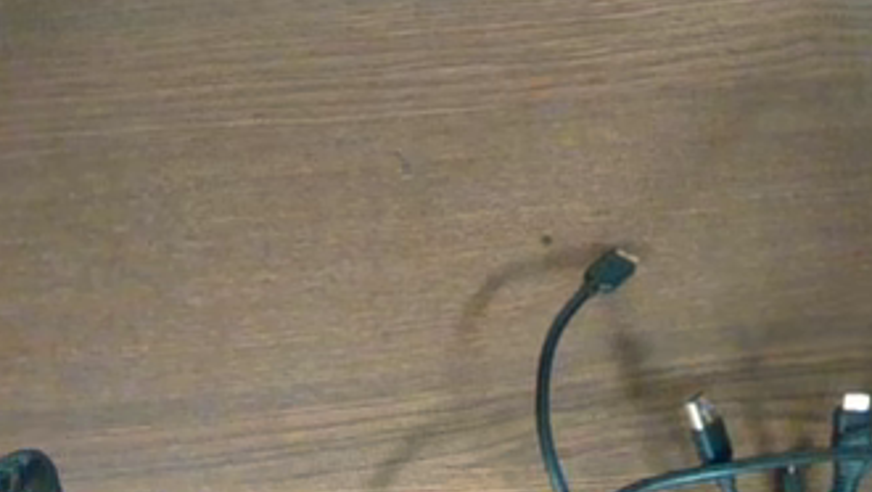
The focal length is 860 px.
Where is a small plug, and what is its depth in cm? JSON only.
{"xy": [704, 416], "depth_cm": 38.5}
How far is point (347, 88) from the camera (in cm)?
43.6
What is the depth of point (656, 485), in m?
0.360
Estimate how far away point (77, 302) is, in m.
0.427
